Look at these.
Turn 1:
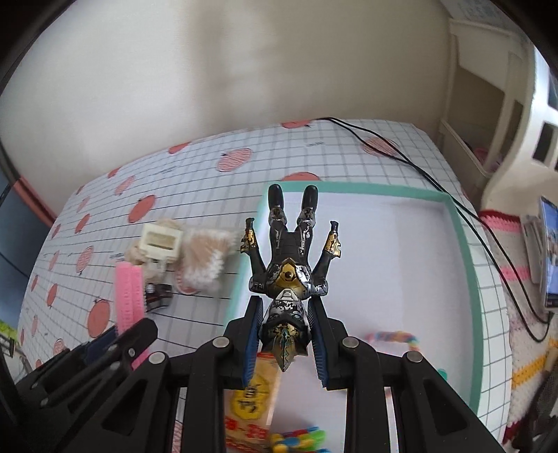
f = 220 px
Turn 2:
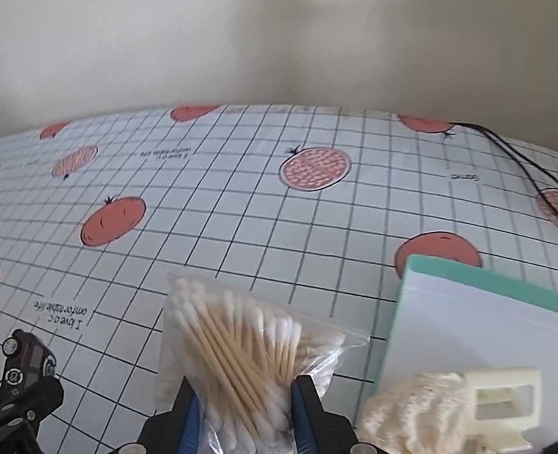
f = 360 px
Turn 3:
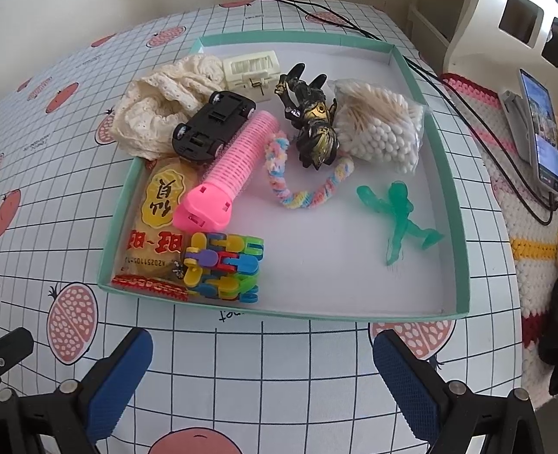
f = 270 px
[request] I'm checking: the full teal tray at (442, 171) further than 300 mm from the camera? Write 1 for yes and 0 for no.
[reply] 0
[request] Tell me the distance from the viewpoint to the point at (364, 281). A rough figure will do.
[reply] Approximately 164 mm.
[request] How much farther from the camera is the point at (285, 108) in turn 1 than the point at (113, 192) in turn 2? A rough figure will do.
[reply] 71 mm.
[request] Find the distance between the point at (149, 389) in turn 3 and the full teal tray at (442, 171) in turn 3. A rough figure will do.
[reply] Approximately 261 mm.
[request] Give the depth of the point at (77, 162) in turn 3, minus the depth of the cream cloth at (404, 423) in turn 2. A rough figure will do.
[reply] 99 mm.
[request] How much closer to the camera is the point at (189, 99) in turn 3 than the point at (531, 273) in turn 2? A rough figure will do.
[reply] 51 mm.
